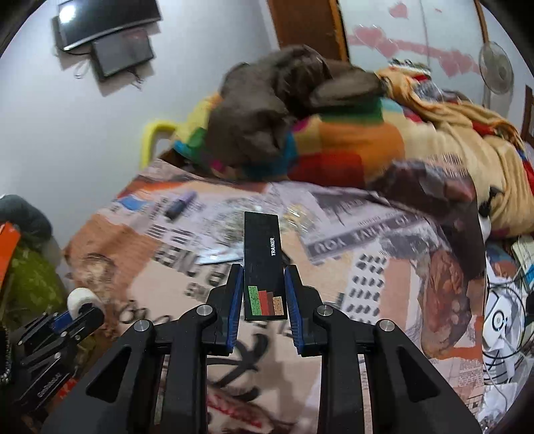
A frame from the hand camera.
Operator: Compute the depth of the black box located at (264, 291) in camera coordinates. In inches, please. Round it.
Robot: 4 in
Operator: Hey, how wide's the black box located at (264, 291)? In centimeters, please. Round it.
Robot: 2 cm
